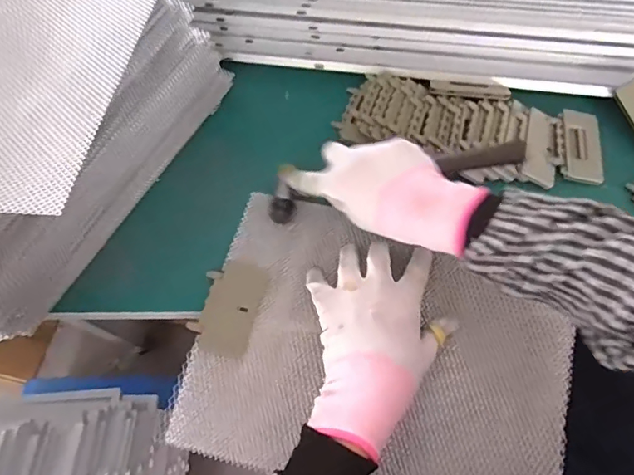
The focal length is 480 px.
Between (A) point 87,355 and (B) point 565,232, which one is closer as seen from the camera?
(B) point 565,232

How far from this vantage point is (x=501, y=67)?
0.540m

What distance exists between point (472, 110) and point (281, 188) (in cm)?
22.3

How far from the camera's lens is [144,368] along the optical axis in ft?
4.004

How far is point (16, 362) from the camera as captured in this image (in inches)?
45.23

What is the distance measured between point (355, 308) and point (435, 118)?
23.5cm

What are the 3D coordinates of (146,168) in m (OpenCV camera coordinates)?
(-0.173, -0.070, 0.509)

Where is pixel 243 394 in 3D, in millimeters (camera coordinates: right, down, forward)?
(-65, 142, 442)

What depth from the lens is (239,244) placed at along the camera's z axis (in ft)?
1.602

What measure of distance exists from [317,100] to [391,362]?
0.329m

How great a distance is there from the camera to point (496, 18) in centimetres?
53.3

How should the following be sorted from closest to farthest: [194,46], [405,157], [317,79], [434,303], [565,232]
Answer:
[565,232] < [405,157] < [434,303] < [194,46] < [317,79]

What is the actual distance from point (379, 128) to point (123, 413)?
475mm

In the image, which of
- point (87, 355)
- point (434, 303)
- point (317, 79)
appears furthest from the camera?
point (87, 355)

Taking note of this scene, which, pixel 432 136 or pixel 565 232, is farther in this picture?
pixel 432 136

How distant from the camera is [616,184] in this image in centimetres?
48.7

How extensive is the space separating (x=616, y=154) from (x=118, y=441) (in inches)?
26.50

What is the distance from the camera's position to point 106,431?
23.00 inches

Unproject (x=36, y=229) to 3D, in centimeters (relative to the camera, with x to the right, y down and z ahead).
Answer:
(-23.3, -0.7, 42.1)

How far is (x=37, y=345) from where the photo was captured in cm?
121.7

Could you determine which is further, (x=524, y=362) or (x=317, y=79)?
(x=317, y=79)

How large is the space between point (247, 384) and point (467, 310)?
216mm

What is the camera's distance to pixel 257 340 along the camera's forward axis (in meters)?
0.451
